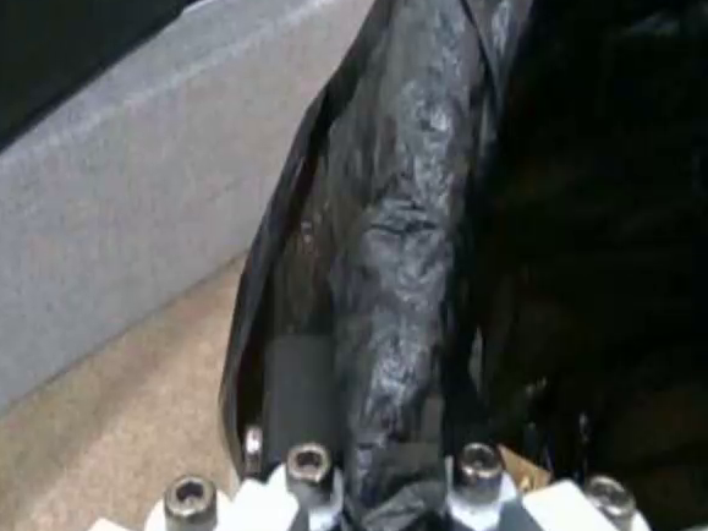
nearer the camera? the spot at (71, 173) or the spot at (163, 352)
It's the spot at (71, 173).
Please compute the straight-line distance between the spot at (269, 310) and the spot at (303, 191). (in inches)
approx 0.9 inches
From the camera, how far is the spot at (213, 80) in inches?
Estimated at 17.2 inches.
What is the Euclidean distance between the spot at (93, 250) and the spot at (213, 80) in inches?
It comes to 5.1 inches.
